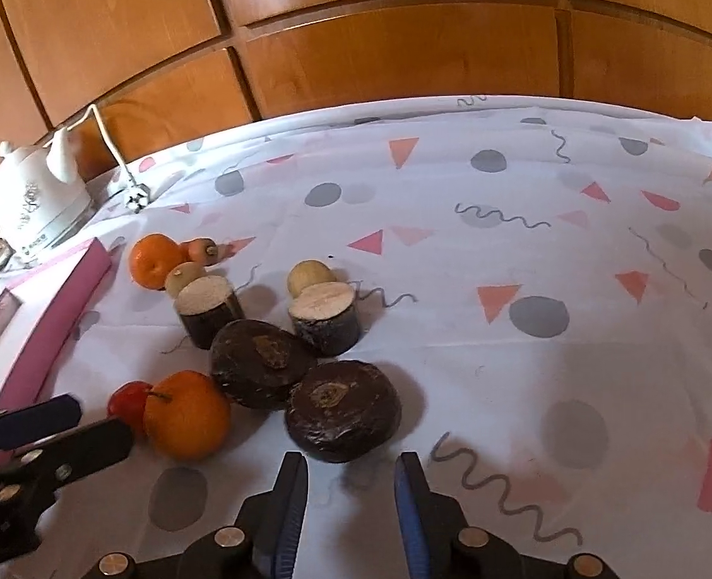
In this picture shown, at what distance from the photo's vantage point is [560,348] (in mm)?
159

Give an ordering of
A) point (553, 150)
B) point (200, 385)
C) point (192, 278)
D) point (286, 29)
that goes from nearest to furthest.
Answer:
point (200, 385), point (192, 278), point (553, 150), point (286, 29)

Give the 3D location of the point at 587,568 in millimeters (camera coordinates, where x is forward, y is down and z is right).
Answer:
(53, 53, 48)

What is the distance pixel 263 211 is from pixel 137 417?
8.06 inches

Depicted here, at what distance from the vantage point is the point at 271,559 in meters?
0.063

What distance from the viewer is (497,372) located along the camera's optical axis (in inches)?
6.18

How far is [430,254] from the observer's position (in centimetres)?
23.1

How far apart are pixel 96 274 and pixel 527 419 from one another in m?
0.341

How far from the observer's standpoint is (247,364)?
0.495 feet

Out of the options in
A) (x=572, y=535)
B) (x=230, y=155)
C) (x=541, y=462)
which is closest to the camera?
(x=572, y=535)

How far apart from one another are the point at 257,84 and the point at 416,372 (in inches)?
17.12

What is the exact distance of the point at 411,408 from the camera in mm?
152

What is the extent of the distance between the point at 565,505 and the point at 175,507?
154mm

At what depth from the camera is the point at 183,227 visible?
0.328 m

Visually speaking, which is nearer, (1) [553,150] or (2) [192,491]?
(2) [192,491]

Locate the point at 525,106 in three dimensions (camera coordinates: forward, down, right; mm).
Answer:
(379, -216, 189)

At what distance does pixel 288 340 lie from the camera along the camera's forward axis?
16.9cm

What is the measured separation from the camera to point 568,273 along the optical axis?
196 mm

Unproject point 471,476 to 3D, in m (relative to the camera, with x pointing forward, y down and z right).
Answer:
(0.124, 0.066, 0.042)

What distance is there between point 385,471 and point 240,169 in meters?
0.303

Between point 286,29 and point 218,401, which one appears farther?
point 286,29

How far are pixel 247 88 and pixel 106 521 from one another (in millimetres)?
491
